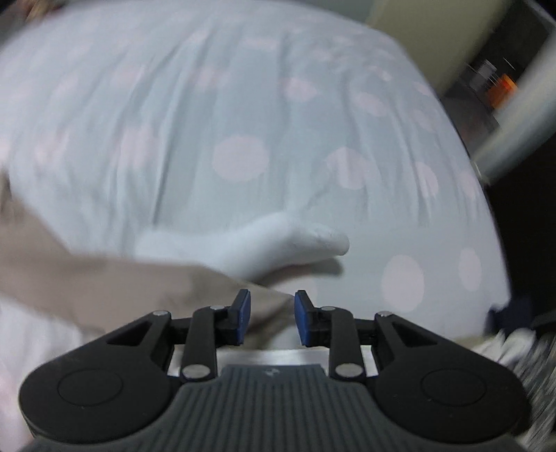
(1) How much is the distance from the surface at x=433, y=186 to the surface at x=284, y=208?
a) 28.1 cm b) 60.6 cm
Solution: a
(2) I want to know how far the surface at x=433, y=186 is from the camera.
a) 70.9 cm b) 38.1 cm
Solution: b
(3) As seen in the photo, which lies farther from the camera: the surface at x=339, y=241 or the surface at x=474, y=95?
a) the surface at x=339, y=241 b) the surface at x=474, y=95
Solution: b
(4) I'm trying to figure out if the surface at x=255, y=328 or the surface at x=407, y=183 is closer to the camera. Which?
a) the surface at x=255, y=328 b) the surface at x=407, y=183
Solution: a
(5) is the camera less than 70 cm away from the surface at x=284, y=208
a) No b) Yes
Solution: b
